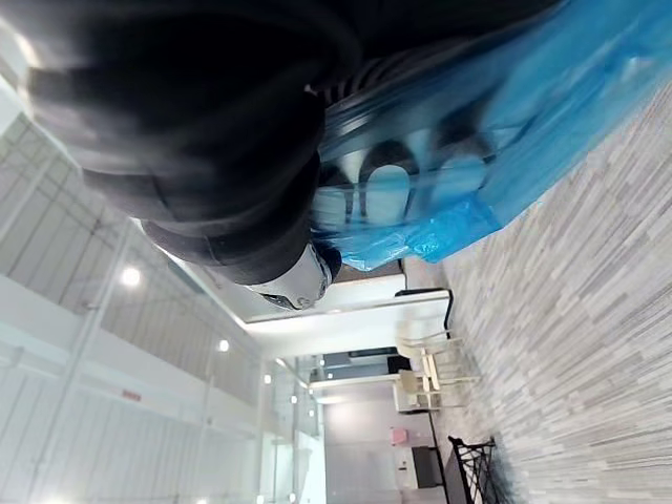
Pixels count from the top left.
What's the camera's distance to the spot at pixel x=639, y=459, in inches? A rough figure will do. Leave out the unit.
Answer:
44
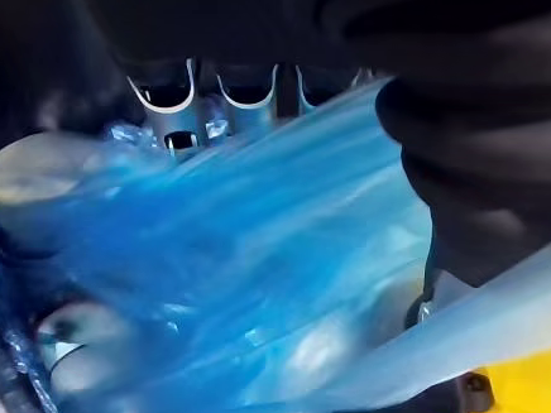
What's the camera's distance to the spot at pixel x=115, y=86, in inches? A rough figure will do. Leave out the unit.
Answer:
6
